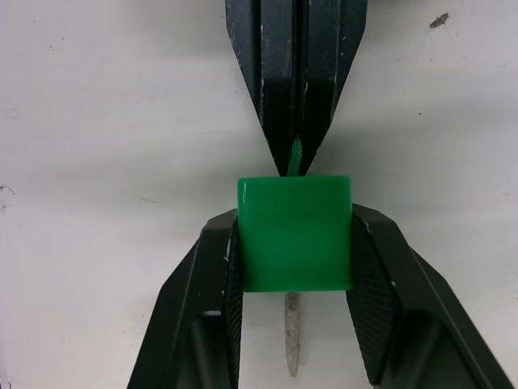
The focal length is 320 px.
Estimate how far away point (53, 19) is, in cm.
10.5
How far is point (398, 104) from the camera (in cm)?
10.3
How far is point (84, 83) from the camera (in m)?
0.104
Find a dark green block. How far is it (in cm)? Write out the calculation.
Location: (294, 219)
Opposite edges: (295, 177), (295, 290)
Size in the image = 290 - 177 = 113 px
Actual size ~ 2.8 cm
Depth = focal length * actual size / size in the image = 320 * 2.8 / 113 = 7.9 cm
